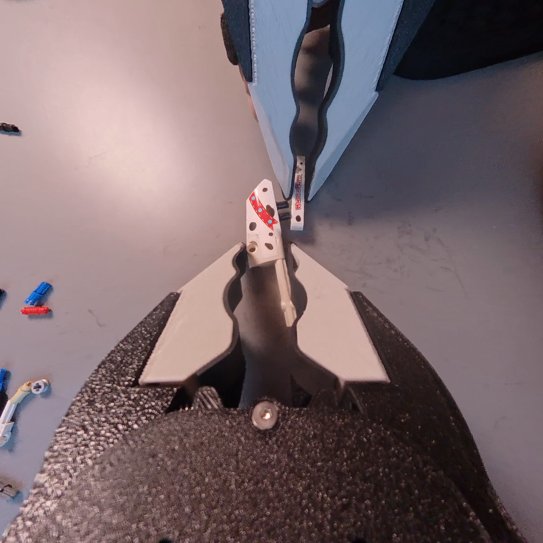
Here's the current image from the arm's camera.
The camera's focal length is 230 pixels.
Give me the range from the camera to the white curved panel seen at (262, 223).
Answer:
0.143 m
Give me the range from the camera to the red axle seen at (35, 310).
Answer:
0.144 m
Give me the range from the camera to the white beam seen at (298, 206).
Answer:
0.149 m
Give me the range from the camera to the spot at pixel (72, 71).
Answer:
0.184 m
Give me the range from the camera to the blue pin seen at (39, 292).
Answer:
0.147 m
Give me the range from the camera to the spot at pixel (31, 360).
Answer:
0.143 m
